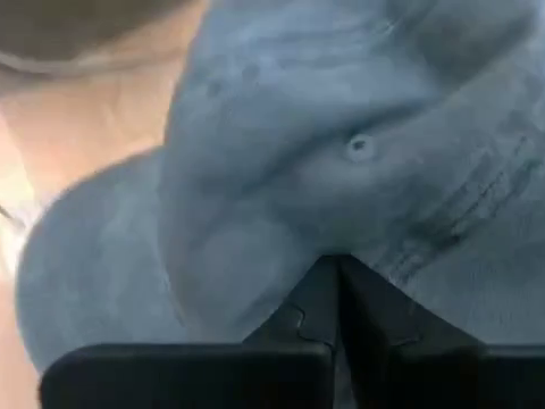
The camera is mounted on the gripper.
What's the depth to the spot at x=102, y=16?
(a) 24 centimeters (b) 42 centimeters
a
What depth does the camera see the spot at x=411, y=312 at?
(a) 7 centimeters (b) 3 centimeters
a
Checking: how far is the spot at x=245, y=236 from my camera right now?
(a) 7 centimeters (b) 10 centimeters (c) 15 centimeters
b
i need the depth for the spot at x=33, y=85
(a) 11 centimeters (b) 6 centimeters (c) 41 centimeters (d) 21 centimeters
d
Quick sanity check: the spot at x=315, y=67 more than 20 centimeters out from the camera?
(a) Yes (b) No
b
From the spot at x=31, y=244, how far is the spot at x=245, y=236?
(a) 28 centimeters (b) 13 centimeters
b
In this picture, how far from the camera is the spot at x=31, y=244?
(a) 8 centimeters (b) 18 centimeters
b
